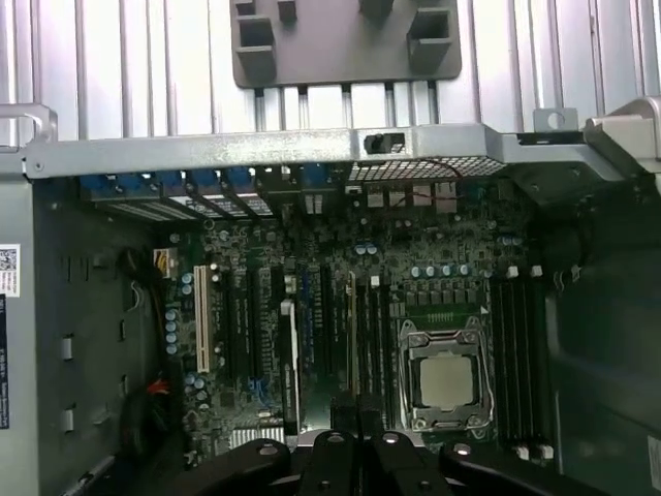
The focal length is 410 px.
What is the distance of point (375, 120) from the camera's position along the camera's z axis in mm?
372

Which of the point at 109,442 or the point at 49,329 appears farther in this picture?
the point at 109,442

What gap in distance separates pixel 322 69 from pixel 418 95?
91 millimetres

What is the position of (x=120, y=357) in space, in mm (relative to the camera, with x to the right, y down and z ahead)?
(-143, 70, 278)

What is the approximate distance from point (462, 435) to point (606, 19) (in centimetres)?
40.6

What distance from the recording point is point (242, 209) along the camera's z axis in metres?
0.301

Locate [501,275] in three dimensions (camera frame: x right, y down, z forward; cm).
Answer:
(14.5, 1.8, 34.4)

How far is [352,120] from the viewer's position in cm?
37.2

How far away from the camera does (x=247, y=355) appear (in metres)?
0.341

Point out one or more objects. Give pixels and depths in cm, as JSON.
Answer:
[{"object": "processor", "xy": [446, 381], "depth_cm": 33.7}]

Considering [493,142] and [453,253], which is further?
[453,253]

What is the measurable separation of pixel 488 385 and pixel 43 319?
320 mm

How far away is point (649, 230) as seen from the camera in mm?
229

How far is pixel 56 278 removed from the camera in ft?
0.701

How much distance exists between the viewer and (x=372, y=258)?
348mm

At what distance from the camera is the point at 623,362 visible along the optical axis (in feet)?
0.855

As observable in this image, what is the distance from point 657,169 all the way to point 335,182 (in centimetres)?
16.7

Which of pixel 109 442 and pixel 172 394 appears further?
pixel 172 394
